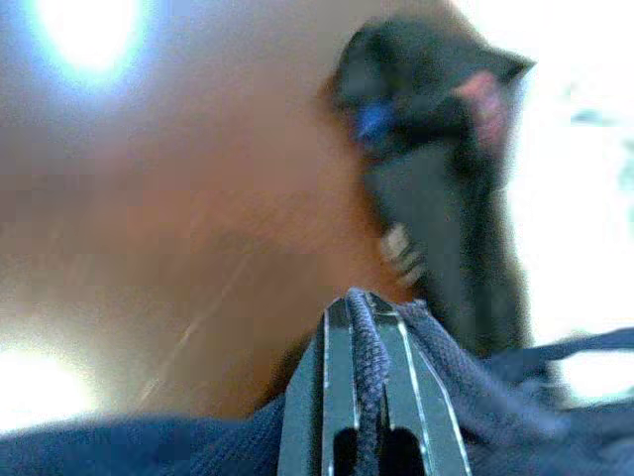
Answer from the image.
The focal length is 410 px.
Can you measure point <295, 413> to point <483, 305>?
1: 31 millimetres
2: 122 millimetres
3: 62 millimetres
2
Estimate the real-world distance between point <259, 51> and point <216, 319>.
1: 238 millimetres
2: 407 millimetres
3: 140 millimetres
4: 82 millimetres
3
point <259, 51> further from lens than point <295, 413>
1: Yes
2: No
1
What distance separates point <308, 219> from the camera?
1: 87 millimetres
2: 348 millimetres
3: 693 millimetres
4: 174 millimetres
4
what depth is point <483, 305> at
1: 274 millimetres
2: 168 millimetres
3: 102 millimetres
4: 63 millimetres
2
Point <394, 331> is how far from the camera?
1: 49 millimetres
2: 149 millimetres
3: 258 millimetres
4: 86 millimetres
4
